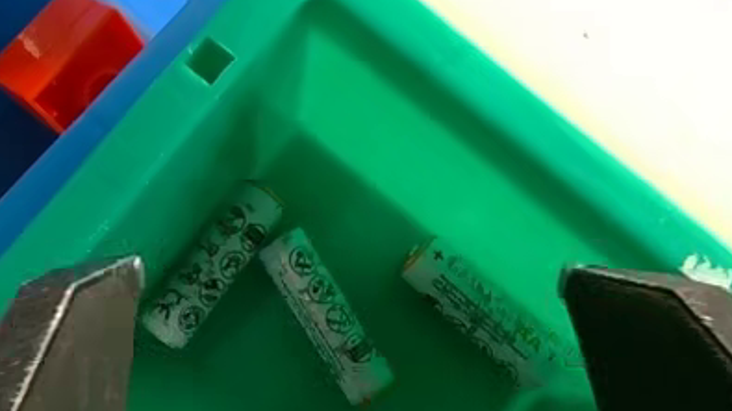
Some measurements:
Suppose a detector swapped the horizontal pixel positions of the battery at (293, 263) and the orange brick at (78, 45), with x growing rightward. Would the x-value it gives the orange brick at (78, 45) be too small or too large?
Too large
If this photo were flipped upside down, would the battery at (293, 263) appear above the orange brick at (78, 45)?
Yes
When the orange brick at (78, 45) is pulled away from the battery at (293, 263), which side of the orange brick at (78, 45) goes first, right or left?
Left
